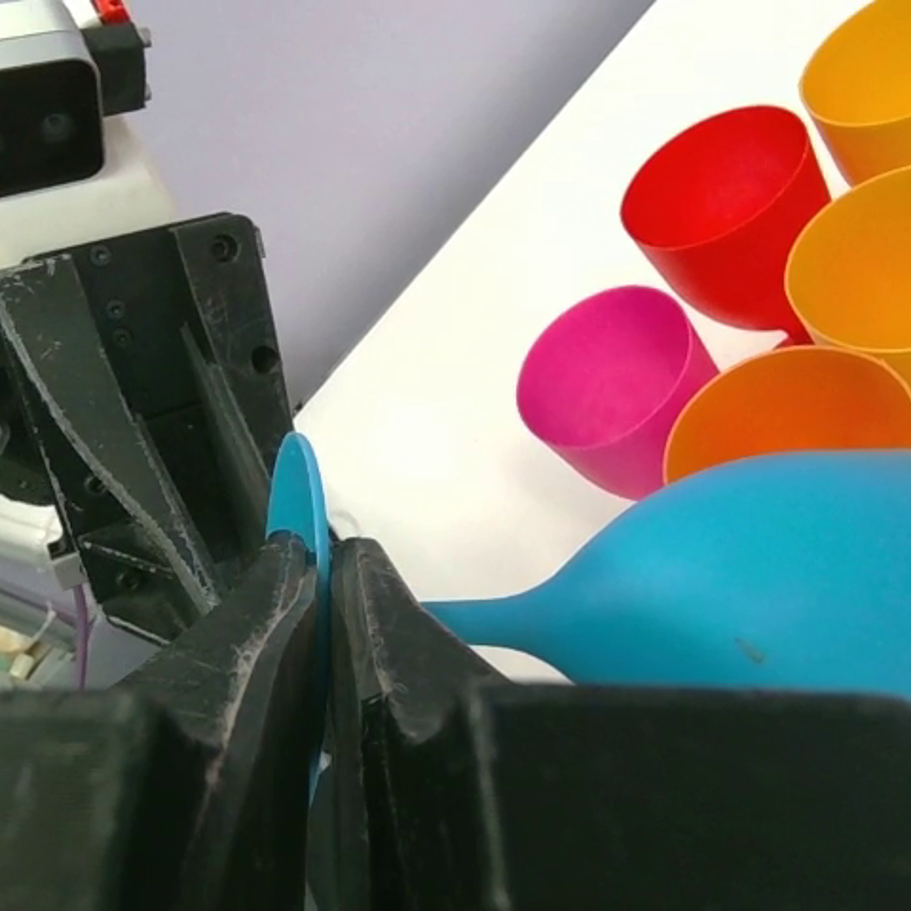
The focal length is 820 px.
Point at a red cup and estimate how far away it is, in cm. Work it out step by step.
Position in the image: (727, 190)
Edge pixels: (709, 316), (739, 108)
Apparent span = √((739 - 709)² + (316 - 108)²) = 210 px
Physical span ≈ 9.6 cm
Depth = focal length × physical span / apparent span = 820 × 9.6 / 210 = 37.5 cm
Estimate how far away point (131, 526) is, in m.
0.228
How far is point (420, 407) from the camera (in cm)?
69.4
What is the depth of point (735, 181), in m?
0.394
